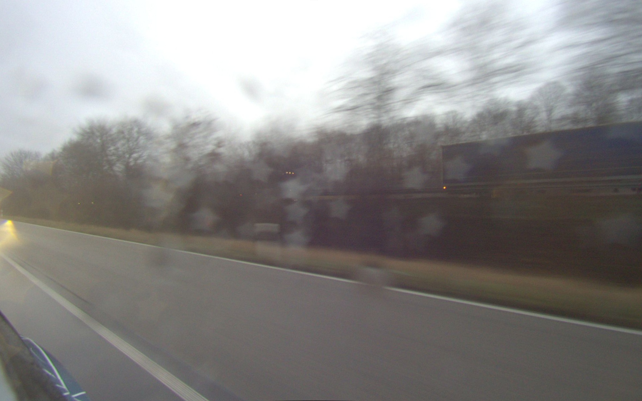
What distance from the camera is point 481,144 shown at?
1418 centimetres

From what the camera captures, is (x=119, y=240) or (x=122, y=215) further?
(x=122, y=215)

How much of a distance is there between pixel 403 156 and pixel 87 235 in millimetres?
16689

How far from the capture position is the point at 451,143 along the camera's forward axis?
42.4ft

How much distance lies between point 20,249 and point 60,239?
342cm

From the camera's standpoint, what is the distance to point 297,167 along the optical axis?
53.2 ft

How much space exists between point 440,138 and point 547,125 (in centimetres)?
341

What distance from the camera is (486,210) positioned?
12299 mm

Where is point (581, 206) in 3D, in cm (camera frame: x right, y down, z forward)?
(777, 21, 977)

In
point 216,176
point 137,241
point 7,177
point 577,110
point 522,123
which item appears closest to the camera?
point 577,110

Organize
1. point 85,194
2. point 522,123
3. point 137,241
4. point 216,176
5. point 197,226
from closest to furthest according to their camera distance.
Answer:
1. point 522,123
2. point 137,241
3. point 216,176
4. point 197,226
5. point 85,194

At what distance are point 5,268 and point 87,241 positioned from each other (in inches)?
283

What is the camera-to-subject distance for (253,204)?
15.2 m

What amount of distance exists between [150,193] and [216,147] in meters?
6.19

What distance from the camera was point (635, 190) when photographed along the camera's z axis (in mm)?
7541

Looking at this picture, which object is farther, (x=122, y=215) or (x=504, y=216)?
(x=122, y=215)

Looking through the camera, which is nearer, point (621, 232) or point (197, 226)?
point (621, 232)

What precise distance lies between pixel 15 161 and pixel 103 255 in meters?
92.9

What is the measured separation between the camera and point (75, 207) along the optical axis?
36.6m

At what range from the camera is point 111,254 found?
10.4 metres

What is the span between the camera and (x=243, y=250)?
36.2 feet

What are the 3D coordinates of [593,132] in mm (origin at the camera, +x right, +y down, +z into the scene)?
(7280, -1720, 8759)

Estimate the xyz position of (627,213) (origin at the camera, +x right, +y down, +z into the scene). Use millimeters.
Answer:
(7152, 306, 7666)
